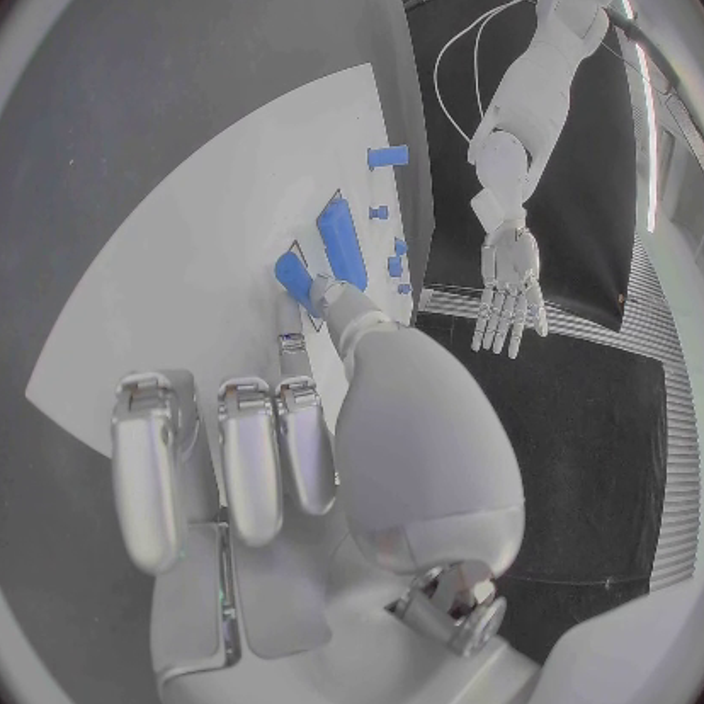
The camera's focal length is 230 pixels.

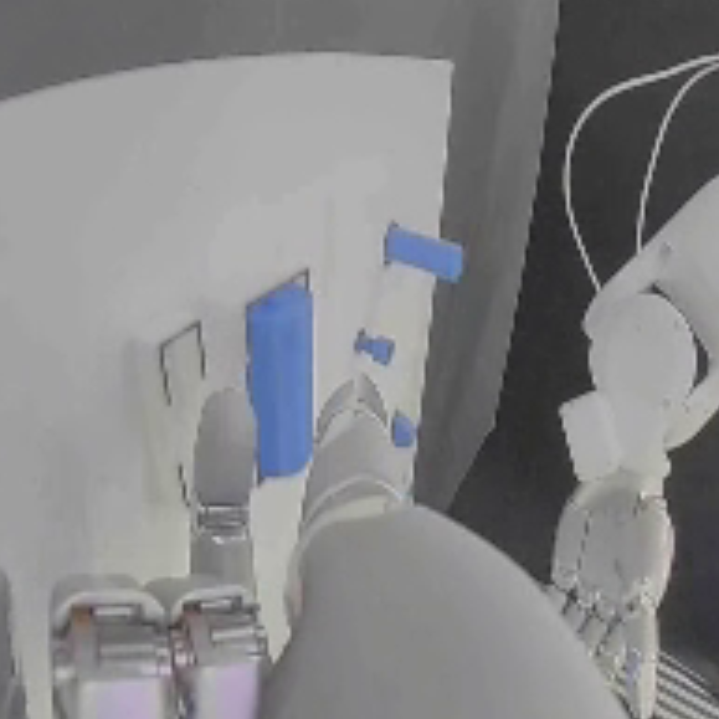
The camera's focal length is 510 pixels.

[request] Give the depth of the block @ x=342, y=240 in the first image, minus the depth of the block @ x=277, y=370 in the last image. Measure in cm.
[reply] -3.0 cm
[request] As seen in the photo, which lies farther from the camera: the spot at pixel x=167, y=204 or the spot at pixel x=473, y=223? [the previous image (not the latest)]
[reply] the spot at pixel x=473, y=223
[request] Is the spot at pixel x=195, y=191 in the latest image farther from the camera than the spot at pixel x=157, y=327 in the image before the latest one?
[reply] yep
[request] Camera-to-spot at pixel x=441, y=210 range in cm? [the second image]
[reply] 37.0 cm
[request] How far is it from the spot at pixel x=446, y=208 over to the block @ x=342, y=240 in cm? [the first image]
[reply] 81.6 cm
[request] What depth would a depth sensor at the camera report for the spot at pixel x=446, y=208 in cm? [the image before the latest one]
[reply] 77.1 cm
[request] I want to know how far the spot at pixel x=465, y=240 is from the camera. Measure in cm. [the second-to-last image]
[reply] 83.5 cm
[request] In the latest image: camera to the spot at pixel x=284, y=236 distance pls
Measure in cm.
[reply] 20.9 cm
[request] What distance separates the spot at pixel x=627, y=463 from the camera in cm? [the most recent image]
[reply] 33.4 cm
